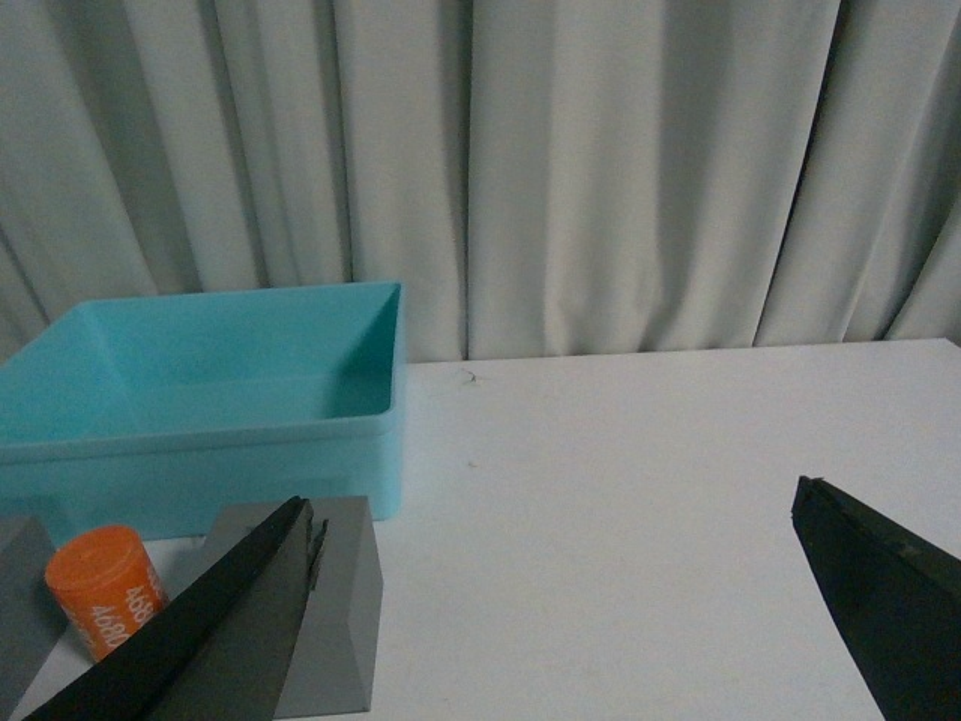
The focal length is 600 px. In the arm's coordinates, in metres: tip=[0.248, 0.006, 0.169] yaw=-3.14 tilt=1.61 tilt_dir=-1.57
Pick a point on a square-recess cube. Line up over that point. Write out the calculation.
Square-recess cube: pixel (338, 616)
Going straight down, the gripper lands: below the image
Offset right in the image ~ -0.083 m
Offset up in the image ~ 0.121 m
Image right, in the arm's axes = (cos(yaw), sin(yaw)) = (cos(-3.14), sin(-3.14)) = (-1.000, -0.002)
Image up, in the arm's axes = (-sin(yaw), cos(yaw)) = (0.002, -1.000)
Move = offset right * image right + offset up * image up = -0.083 * (-1.000, -0.002) + 0.121 * (0.002, -1.000) = (0.083, -0.121) m
Target = tip + move = (0.248, 0.006) + (0.083, -0.121) = (0.331, -0.115) m
Length of the move = sqrt(0.083**2 + (-0.121)**2) = 0.147 m
Lined up before moving (within 0.02 m)? 0.147 >= 0.02, so no
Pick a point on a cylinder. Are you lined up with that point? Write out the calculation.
Cylinder: pixel (105, 591)
Going straight down, the gripper lands: below the image
Offset right in the image ~ -0.212 m
Offset up in the image ~ 0.143 m
Image right, in the arm's axes = (cos(yaw), sin(yaw)) = (cos(-3.14), sin(-3.14)) = (-1.000, -0.002)
Image up, in the arm's axes = (-sin(yaw), cos(yaw)) = (0.002, -1.000)
Move = offset right * image right + offset up * image up = -0.212 * (-1.000, -0.002) + 0.143 * (0.002, -1.000) = (0.212, -0.143) m
Target = tip + move = (0.248, 0.006) + (0.212, -0.143) = (0.460, -0.137) m
Length of the move = sqrt(0.212**2 + (-0.143)**2) = 0.256 m
Lined up (within 0.02 m)? 0.256 >= 0.02, so no
